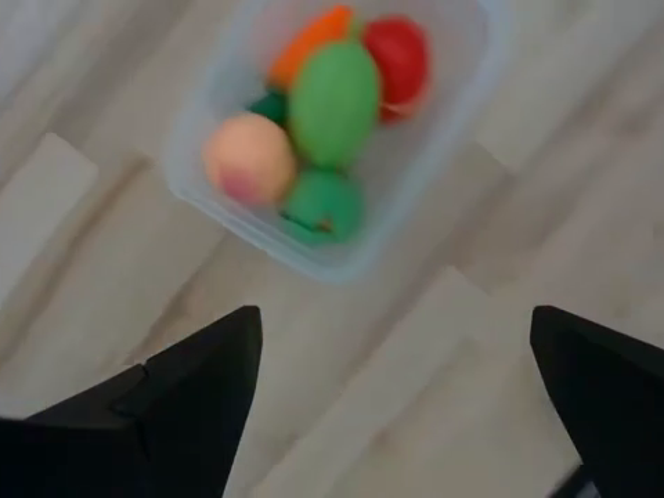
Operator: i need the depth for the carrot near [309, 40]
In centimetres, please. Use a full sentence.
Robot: The distance between the lens and the carrot near [309, 40] is 26.1 centimetres.
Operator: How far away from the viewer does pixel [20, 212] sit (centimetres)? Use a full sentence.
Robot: In this image, the depth of pixel [20, 212] is roughly 32.1 centimetres.
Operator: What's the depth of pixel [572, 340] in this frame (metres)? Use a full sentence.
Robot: Measured from the camera, pixel [572, 340] is 0.086 metres away.
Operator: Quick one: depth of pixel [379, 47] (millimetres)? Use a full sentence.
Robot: From the viewpoint of this photo, pixel [379, 47] is 252 millimetres away.
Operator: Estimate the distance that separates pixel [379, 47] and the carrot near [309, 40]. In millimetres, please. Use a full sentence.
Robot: The vector from pixel [379, 47] to the carrot near [309, 40] has a length of 42 millimetres.
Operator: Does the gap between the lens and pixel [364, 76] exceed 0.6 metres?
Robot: No.
